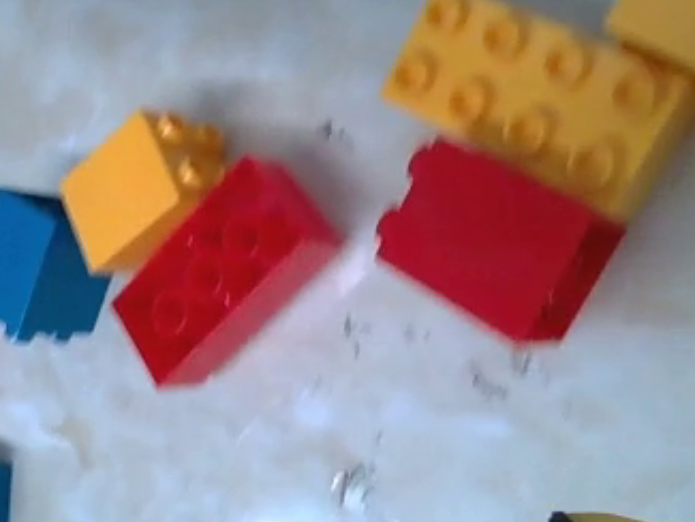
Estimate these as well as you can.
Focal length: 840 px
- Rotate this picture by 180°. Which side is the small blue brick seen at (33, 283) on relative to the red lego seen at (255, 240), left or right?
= right
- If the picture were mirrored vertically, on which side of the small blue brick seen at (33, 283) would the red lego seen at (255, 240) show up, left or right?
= right
